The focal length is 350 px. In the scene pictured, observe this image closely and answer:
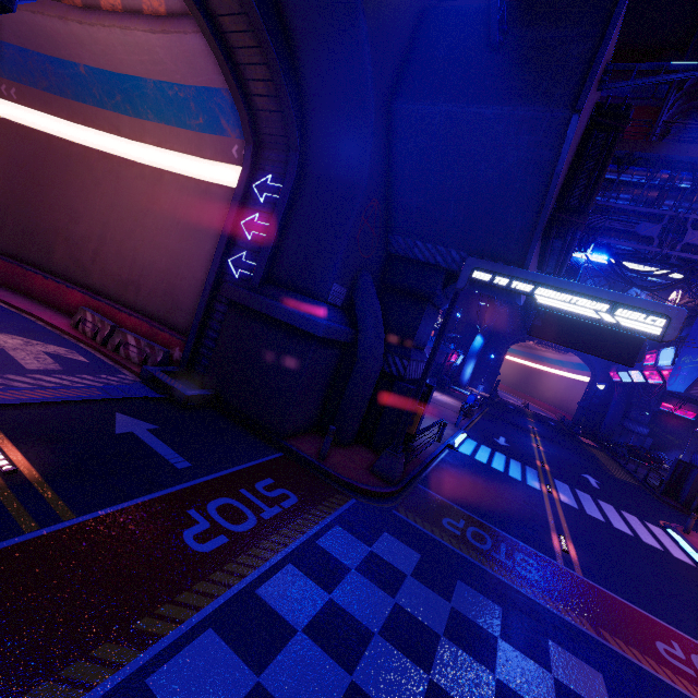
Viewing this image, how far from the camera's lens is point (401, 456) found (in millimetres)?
10992

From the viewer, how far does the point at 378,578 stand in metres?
6.79

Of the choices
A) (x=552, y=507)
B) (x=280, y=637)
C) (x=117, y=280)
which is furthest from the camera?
(x=117, y=280)

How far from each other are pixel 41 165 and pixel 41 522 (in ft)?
62.8

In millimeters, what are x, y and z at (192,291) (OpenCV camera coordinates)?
(-6488, -2374, 14469)

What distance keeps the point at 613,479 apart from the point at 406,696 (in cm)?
2788

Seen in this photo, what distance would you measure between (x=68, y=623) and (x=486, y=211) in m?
12.5

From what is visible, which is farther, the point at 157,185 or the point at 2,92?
the point at 2,92

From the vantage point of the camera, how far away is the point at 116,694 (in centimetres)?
370

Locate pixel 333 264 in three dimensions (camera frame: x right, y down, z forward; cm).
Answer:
(-50, -269, 1110)

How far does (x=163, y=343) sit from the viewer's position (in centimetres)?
1418

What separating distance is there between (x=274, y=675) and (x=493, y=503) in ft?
34.0

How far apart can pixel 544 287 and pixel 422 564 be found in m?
7.66

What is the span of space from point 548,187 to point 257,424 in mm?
10968

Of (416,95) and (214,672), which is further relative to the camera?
(416,95)

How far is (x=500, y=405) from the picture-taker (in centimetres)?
4809

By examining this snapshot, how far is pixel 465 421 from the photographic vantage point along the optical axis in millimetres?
25391

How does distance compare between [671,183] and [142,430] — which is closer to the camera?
[142,430]

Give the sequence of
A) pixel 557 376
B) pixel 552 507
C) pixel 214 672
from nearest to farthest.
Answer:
1. pixel 214 672
2. pixel 552 507
3. pixel 557 376

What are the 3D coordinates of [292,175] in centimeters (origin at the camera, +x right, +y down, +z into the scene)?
(-188, -582, 1168)

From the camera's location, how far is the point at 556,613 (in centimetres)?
772

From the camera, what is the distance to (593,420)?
5003 cm

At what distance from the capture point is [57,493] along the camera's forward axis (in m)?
6.00
